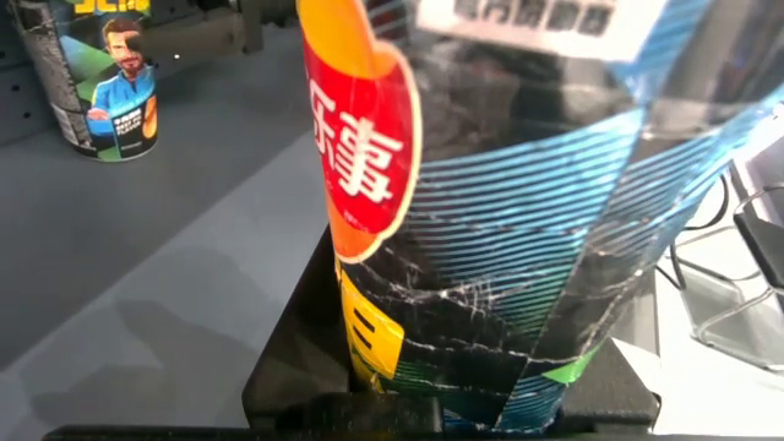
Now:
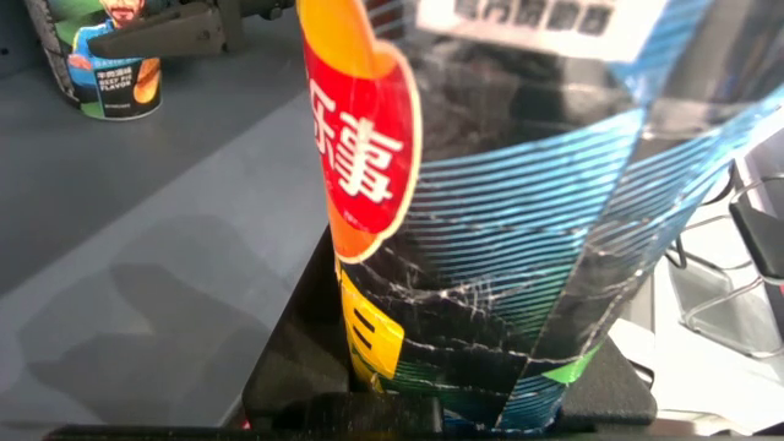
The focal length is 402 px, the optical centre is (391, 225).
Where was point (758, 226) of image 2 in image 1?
[764, 235]
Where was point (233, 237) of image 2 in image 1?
[236, 266]
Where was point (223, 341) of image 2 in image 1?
[227, 370]
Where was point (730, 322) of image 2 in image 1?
[744, 335]
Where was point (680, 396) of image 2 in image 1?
[696, 412]
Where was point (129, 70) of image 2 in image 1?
[138, 111]
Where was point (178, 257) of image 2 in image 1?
[182, 289]
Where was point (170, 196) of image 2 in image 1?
[175, 229]
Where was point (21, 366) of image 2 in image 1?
[31, 401]
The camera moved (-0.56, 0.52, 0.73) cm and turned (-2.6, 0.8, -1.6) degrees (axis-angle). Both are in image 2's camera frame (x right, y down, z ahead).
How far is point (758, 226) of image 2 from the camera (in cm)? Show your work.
Same point in image 1: (764, 235)
Lens distortion: small
Without the rotation = (764, 235) rotated by (2.6, -0.8, 1.6) degrees = (753, 227)
Shift in x = 753 - 758 = -5 px, too small to triangulate
Estimated depth ≈ 110.7 cm
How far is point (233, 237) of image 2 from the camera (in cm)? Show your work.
Same point in image 1: (236, 266)
Lens distortion: small
Without the rotation = (236, 266) rotated by (2.6, -0.8, 1.6) degrees = (229, 243)
Shift in y = 243 - 237 = 6 px, too small to triangulate
Estimated depth ≈ 27.6 cm
